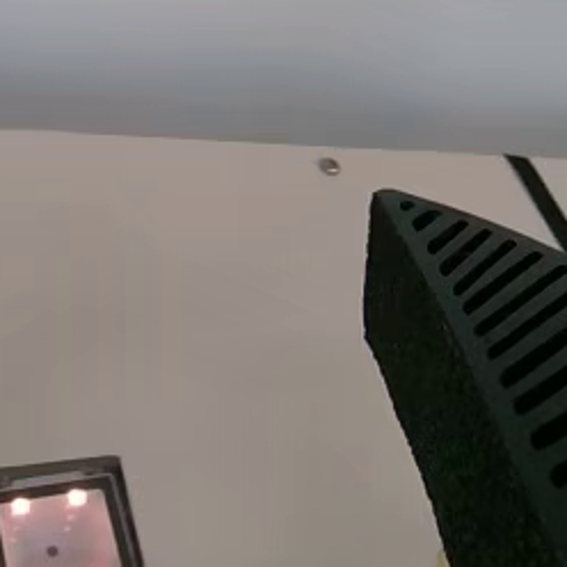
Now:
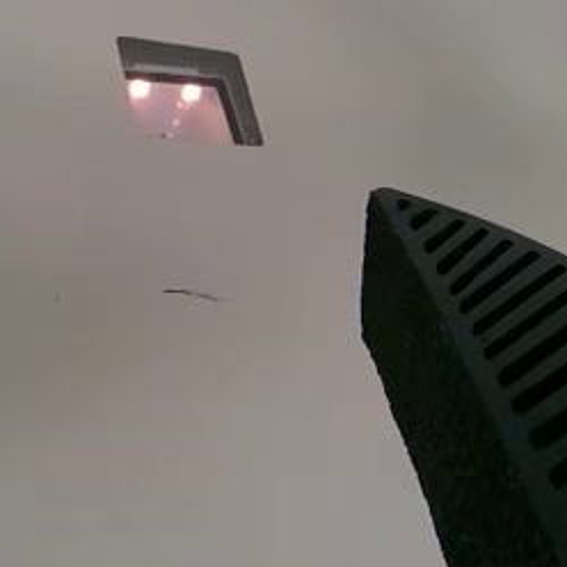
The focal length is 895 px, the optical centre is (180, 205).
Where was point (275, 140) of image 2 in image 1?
[158, 562]
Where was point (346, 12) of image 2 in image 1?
[244, 361]
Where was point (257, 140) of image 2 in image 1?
[139, 562]
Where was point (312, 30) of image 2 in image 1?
[205, 396]
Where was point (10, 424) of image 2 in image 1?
out of view
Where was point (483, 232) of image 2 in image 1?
on the gripper
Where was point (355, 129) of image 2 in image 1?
[251, 509]
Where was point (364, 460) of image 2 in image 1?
out of view
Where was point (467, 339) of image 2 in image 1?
on the gripper
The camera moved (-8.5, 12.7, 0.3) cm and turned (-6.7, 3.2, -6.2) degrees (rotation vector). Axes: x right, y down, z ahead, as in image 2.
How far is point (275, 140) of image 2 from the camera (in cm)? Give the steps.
Match in image 1: (158, 562)
Lens distortion: small
With the camera's turn undone = (158, 562) rotated by (6.7, -3.2, 6.2) degrees = (78, 440)
Parallax in y = 440 - 140 = 300 px
Pixels from centre = 440 - 205 = 235 px
Depth = (focal length × move down - pixels from centre × move ahead) / parallax = (895 × 12.7 - 235 × 0.3) / 300 = (11366.5 - 70.5) / 300 = 11296 / 300 = 37.7 cm
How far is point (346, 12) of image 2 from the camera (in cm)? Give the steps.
Match in image 1: (244, 361)
Lens distortion: small
With the camera's turn undone = (244, 361) rotated by (6.7, -3.2, 6.2) degrees = (182, 258)
Parallax in y = 258 - 12 = 246 px
Pixels from centre = 258 - 205 = 53 px
Depth = (focal length × move down - pixels from centre × move ahead) / parallax = (895 × 12.7 - 53 × 0.3) / 246 = (11366.5 - 15.9) / 246 = 11350.6 / 246 = 46.1 cm
